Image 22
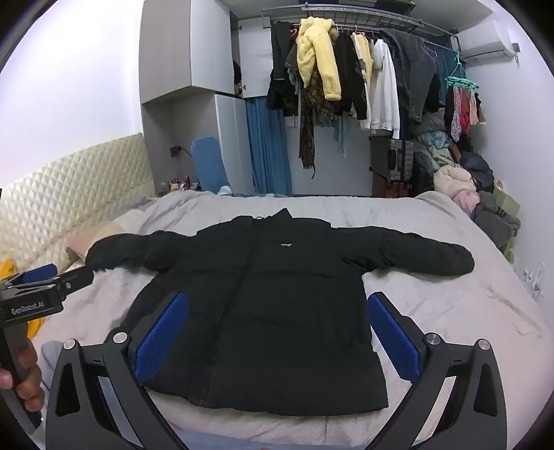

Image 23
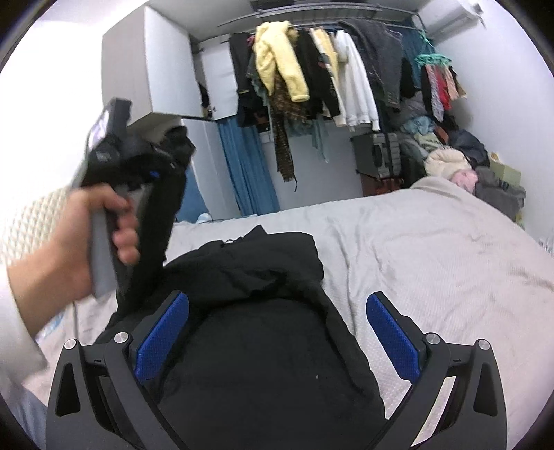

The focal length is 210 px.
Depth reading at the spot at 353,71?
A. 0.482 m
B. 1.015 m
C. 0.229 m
B

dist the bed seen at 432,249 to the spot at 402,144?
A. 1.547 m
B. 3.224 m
A

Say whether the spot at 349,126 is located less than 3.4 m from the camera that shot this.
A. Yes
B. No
A

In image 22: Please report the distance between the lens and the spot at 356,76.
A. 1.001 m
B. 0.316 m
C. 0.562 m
A

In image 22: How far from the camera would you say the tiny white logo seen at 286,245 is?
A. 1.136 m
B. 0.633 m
B

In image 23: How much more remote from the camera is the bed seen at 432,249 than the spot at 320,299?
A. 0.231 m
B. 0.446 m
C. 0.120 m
C

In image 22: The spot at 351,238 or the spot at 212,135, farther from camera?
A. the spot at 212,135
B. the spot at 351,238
A

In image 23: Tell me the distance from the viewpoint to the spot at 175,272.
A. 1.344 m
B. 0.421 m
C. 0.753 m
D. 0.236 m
B

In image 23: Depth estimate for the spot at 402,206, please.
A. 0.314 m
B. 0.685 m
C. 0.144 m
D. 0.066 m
B

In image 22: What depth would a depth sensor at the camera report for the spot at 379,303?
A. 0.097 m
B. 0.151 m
A

